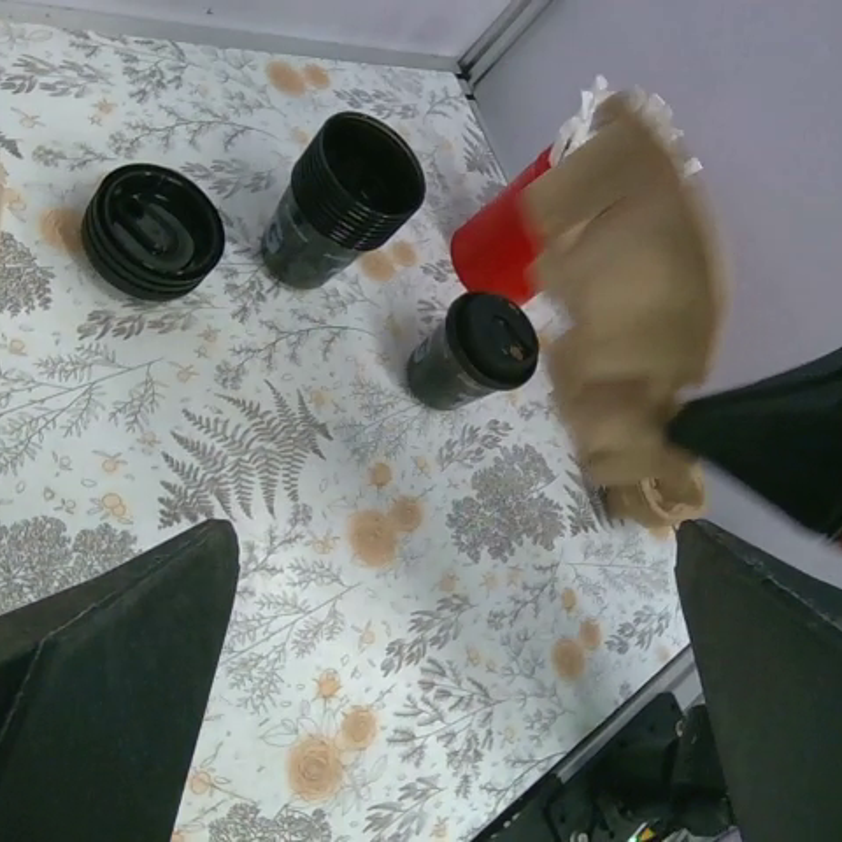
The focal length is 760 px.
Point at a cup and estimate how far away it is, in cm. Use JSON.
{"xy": [339, 179], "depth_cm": 57.5}
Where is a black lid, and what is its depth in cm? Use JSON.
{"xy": [153, 227], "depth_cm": 54.0}
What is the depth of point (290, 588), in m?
0.55
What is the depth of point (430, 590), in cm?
62.1
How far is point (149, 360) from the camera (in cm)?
54.1
